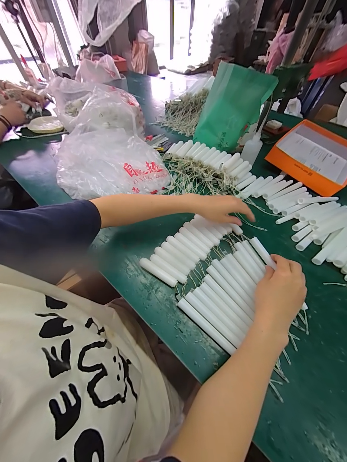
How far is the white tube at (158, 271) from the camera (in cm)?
32.5
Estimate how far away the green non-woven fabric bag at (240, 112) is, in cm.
52.1
